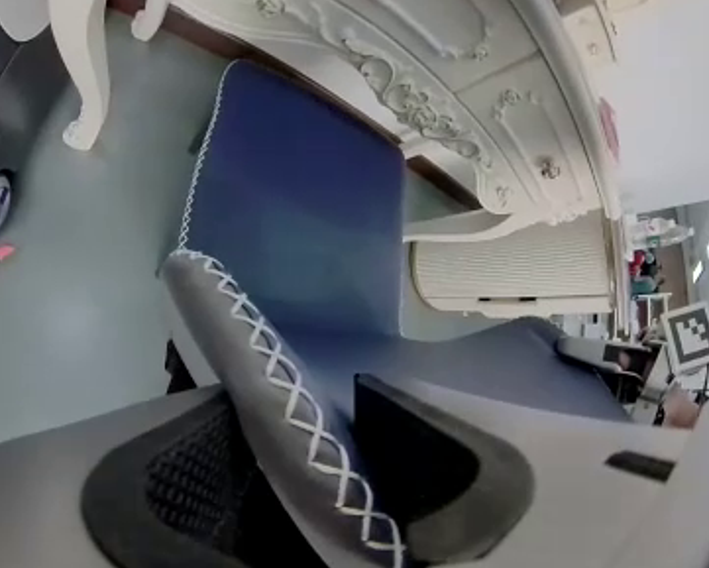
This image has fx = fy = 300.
camera to the surface at column 193, row 160 distance pls
Roughly is fine. Tell me briefly. -> Estimated at 655 mm.
dist the surface at column 501, row 175 to the surface at column 462, row 142? Roughly is fine. Tell me briefly. -> Roughly 114 mm in a straight line.
depth of the surface at column 128, row 83
Roughly is fine. Answer in a sentence. -> The depth is 516 mm.
